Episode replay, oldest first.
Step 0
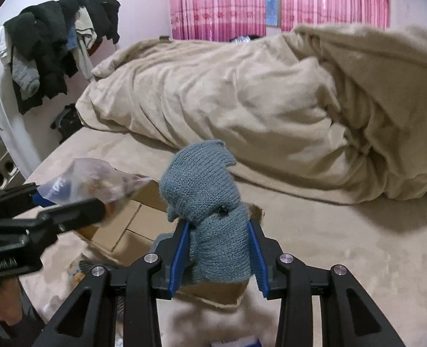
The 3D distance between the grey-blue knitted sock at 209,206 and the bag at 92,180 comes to 0.10m.
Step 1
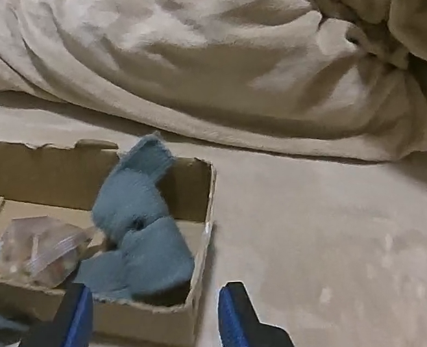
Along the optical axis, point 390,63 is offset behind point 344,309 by 0.12m.
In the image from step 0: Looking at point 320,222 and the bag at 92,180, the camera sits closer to the bag at 92,180.
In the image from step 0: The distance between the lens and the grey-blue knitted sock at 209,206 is 0.11m.
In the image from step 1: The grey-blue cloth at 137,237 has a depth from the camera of 0.26m.
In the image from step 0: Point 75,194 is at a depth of 0.13m.
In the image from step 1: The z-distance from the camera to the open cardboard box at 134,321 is 0.23m.
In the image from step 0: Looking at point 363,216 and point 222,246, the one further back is point 363,216.
